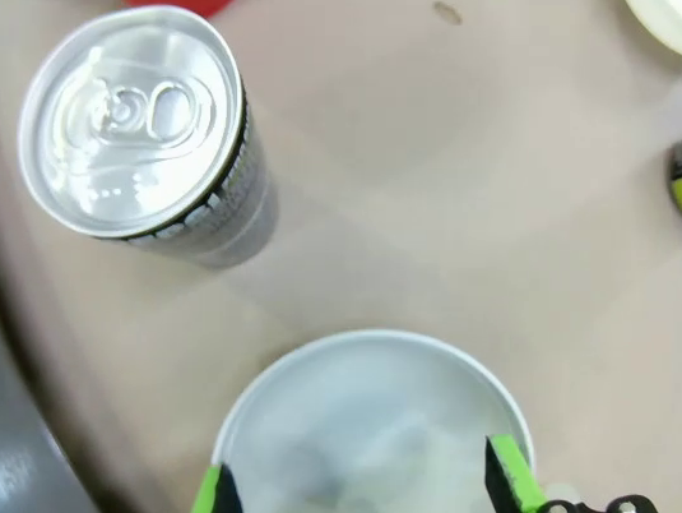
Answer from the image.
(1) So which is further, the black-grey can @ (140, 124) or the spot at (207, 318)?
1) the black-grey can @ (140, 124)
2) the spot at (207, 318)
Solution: 2)
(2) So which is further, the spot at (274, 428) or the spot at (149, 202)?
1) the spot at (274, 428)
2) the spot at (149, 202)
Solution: 1)
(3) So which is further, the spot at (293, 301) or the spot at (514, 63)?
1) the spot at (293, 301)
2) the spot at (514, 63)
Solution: 2)
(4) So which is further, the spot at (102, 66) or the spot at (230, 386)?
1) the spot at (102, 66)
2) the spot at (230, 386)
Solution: 2)
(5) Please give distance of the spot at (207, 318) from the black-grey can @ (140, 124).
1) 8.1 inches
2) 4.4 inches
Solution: 2)
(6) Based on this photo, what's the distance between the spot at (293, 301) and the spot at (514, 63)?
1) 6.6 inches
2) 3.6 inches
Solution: 1)
